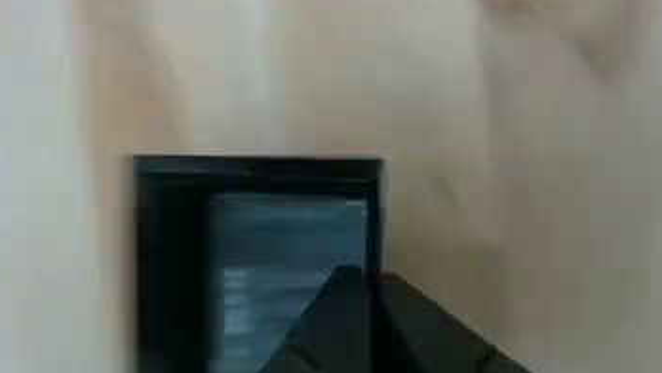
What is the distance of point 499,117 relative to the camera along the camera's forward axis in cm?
12.3

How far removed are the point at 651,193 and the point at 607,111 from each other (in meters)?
0.018

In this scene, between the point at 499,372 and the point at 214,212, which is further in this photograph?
the point at 214,212

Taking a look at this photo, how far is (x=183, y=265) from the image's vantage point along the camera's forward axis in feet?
0.393

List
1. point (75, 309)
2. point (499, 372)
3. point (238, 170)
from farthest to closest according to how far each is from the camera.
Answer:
1. point (75, 309)
2. point (238, 170)
3. point (499, 372)

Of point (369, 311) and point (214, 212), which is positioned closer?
point (369, 311)

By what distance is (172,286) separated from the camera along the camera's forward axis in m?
0.120

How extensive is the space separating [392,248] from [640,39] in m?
0.062

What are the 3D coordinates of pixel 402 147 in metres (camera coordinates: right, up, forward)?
(0.014, 0.008, 0.126)

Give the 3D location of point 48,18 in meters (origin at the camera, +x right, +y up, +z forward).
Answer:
(-0.063, 0.037, 0.136)

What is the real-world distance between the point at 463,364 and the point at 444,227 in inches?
2.19

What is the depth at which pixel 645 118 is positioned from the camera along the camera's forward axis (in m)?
0.119

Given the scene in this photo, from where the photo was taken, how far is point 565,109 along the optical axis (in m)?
0.121

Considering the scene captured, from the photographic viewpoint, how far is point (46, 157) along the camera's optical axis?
13.8 cm

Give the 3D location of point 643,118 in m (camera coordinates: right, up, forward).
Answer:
(0.060, 0.013, 0.119)

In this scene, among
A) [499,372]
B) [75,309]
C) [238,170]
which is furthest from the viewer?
[75,309]

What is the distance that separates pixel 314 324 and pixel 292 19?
7.0 centimetres

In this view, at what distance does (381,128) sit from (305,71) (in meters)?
0.020

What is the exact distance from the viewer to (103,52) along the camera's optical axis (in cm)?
13.4

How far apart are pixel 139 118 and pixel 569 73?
89mm

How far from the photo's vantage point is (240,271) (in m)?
0.119

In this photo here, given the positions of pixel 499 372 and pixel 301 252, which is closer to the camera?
pixel 499 372

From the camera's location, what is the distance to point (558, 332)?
4.85 inches
